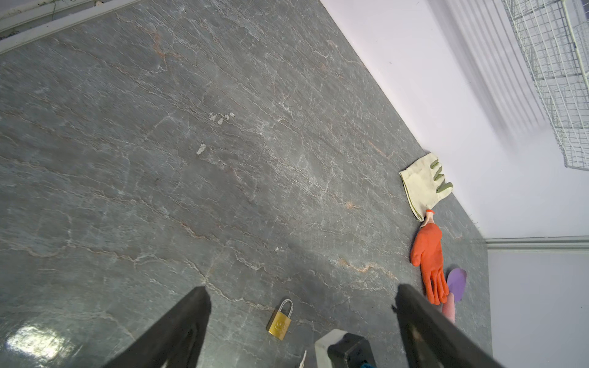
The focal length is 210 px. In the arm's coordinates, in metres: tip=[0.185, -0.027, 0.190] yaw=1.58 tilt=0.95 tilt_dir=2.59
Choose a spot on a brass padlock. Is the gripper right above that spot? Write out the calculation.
Brass padlock: pixel (279, 323)
Spot straight below the gripper: (201, 270)
Offset right in the picture ~ 0.098 m
Offset up in the picture ~ -0.065 m
Picture right, in the arm's axes = (cos(yaw), sin(yaw)) = (cos(1.58), sin(1.58)) = (-0.009, 1.000)
Picture up, in the arm's axes = (-sin(yaw), cos(yaw)) = (-1.000, -0.009)
Move = offset right * picture right + offset up * picture up = 0.098 * (-0.009, 1.000) + (-0.065) * (-1.000, -0.009) = (0.064, 0.099) m
Target = tip + move = (0.185, -0.027) + (0.064, 0.099) = (0.249, 0.072) m
Distance to move = sqrt(0.064**2 + 0.099**2) = 0.118 m
Lined up (within 0.02 m)? 0.118 >= 0.02, so no
